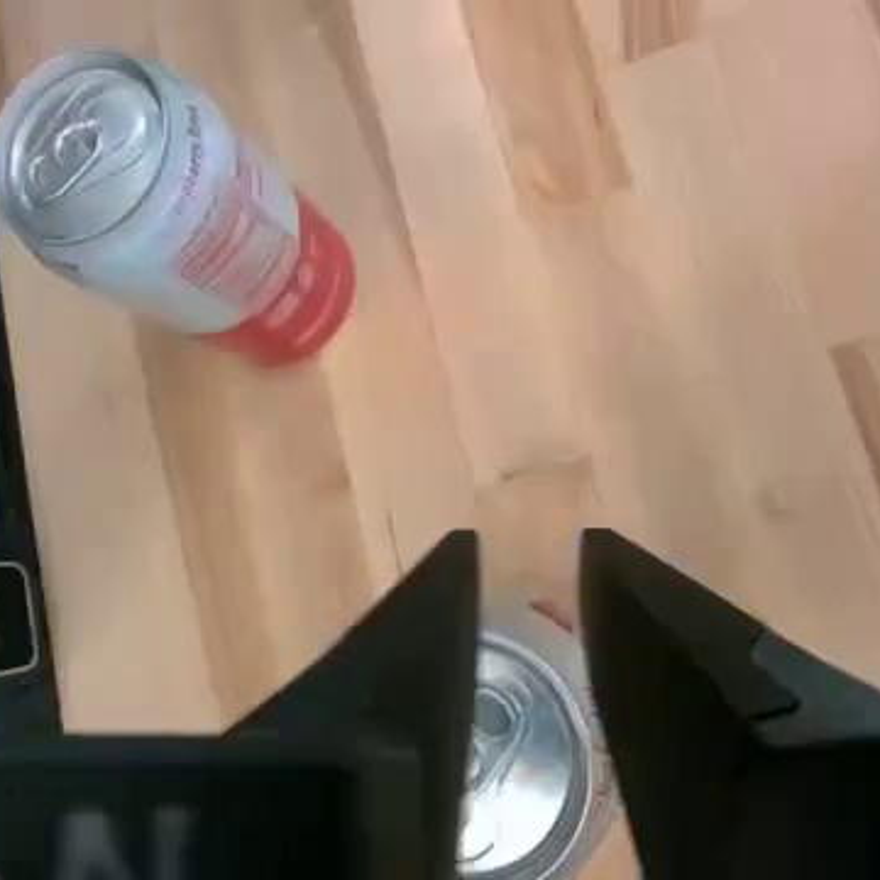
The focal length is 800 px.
> Where is the can near <150, 206> relative to my fingertips, in my own frame in centimetres?
left: 9.0, up: 3.9, forward: 10.9
